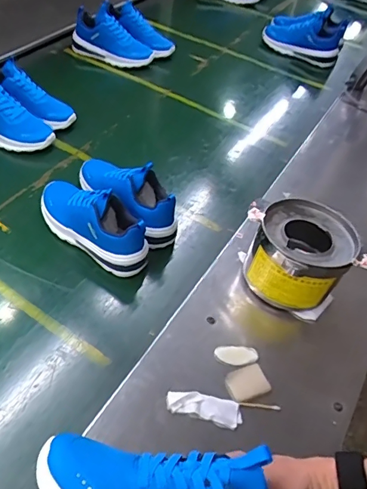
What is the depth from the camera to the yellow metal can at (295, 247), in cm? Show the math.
Edges: (332, 209), (263, 300)
True size parallel to the image plane ≈ 18.0 cm
Size in pixels = √((332 − 263)² + (300 − 209)²) = 114 px
Focal length ≈ 440 px
Depth = focal length × true size / size in pixels = 440 × 18.0 / 114 = 69.5 cm
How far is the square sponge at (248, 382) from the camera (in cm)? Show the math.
Edges: (228, 392), (265, 376)
True size parallel to the image plane ≈ 5.5 cm
Size in pixels = √((265 − 228)² + (392 − 376)²) = 40 px
Depth = focal length × true size / size in pixels = 440 × 5.5 / 40 = 60.5 cm
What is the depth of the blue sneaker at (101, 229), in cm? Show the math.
Edges: (43, 188), (147, 258)
True size parallel to the image plane ≈ 21.3 cm
Size in pixels = √((147 − 43)² + (258 − 188)²) = 125 px
Depth = focal length × true size / size in pixels = 440 × 21.3 / 125 = 75.0 cm
